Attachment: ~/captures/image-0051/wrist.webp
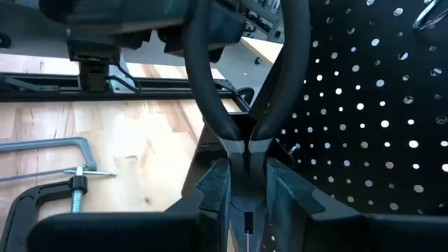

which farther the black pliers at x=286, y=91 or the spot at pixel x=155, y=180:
The spot at pixel x=155, y=180.
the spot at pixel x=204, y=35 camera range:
9.8 cm.
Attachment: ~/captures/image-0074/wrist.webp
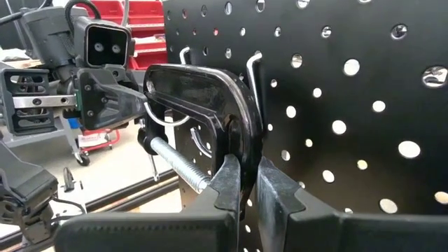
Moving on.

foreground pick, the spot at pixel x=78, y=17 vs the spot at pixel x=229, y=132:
The spot at pixel x=229, y=132.
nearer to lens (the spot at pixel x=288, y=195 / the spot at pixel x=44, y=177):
The spot at pixel x=288, y=195.
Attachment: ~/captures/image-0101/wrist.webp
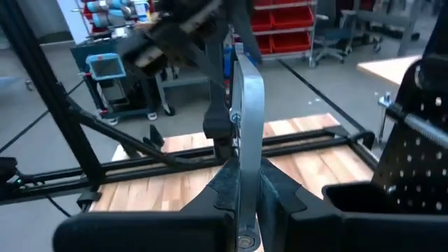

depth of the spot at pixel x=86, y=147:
56.4 cm.
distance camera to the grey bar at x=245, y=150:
8.7 cm.
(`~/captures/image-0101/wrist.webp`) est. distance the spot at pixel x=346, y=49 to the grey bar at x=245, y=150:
406.7 cm.
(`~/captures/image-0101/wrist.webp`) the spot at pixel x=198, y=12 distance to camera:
23.1 cm.
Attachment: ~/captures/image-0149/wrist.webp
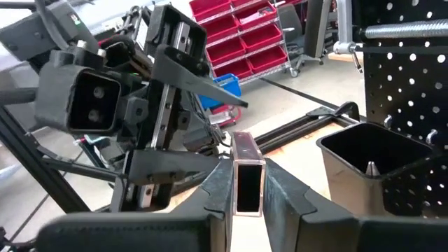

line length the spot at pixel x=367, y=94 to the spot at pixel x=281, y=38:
335.0 cm.
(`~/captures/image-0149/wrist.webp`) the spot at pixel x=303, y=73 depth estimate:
344.2 cm.
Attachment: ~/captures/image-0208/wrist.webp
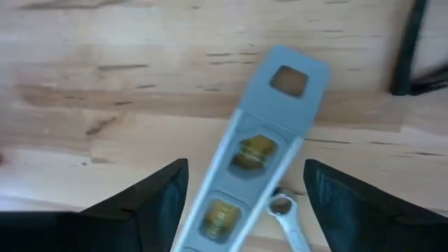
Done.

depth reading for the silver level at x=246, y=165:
13.2 cm.
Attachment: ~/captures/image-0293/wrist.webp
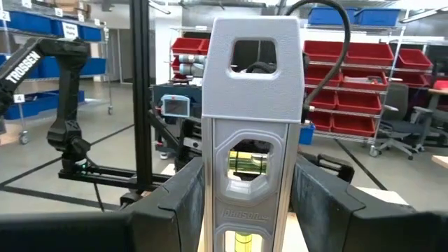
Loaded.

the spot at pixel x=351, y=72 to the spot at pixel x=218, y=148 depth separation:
302.7 cm.
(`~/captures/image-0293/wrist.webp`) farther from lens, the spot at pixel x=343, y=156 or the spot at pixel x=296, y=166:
The spot at pixel x=343, y=156.
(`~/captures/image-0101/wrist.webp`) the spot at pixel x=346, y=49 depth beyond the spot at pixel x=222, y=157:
284.3 cm.
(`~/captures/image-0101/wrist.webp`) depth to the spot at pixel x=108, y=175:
64.0 cm.
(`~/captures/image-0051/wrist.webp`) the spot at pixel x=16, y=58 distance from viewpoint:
51.4 cm.
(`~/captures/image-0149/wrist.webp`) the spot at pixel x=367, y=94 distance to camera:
29.8 cm.
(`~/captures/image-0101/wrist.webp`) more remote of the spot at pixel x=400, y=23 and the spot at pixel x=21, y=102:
The spot at pixel x=21, y=102.
